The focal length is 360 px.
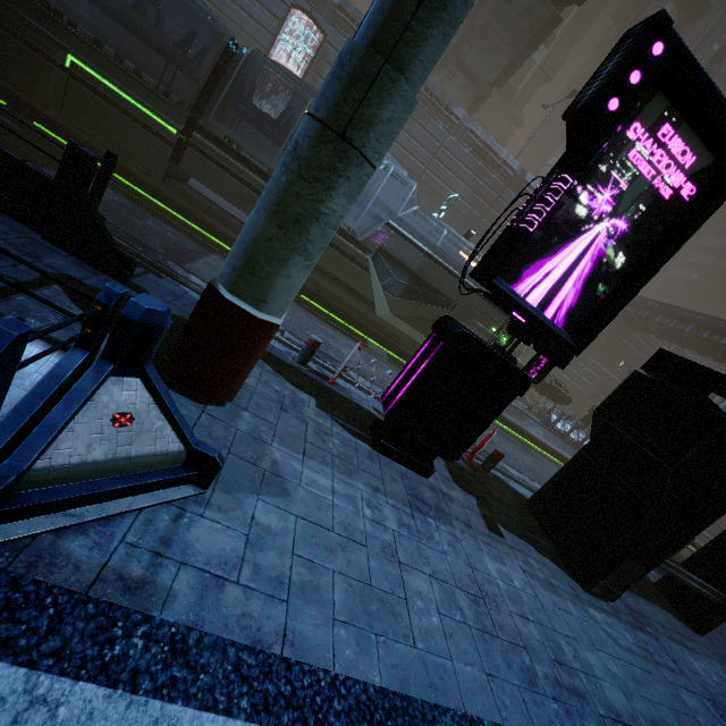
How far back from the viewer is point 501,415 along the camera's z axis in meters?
17.4

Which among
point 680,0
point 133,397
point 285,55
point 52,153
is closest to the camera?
point 133,397

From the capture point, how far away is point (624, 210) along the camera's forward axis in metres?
4.66

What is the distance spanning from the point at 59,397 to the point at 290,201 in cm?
234

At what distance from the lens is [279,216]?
3.33 meters

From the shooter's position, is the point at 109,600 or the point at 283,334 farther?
the point at 283,334

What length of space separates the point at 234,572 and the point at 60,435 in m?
1.49

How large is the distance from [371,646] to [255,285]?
327 centimetres

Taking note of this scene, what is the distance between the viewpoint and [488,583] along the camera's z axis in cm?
453

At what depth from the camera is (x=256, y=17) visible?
23719 mm

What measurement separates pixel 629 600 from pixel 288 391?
751cm

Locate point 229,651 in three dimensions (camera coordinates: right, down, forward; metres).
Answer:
(-0.82, 1.79, 2.25)

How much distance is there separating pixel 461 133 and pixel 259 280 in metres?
30.5

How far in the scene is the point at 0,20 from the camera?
999 centimetres

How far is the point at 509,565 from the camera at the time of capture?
17.1ft

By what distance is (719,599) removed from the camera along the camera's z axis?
7.51 meters

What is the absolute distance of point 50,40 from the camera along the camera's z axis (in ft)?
33.6

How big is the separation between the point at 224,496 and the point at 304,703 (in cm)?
157

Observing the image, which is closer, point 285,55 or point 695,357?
point 285,55

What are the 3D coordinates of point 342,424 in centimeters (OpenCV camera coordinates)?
(-32, 96, 562)

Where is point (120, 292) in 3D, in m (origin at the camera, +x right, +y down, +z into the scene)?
(-1.54, -0.45, 2.31)

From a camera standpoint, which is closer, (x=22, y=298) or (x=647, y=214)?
(x=22, y=298)

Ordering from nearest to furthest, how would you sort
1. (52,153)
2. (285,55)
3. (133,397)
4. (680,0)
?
(133,397)
(52,153)
(285,55)
(680,0)
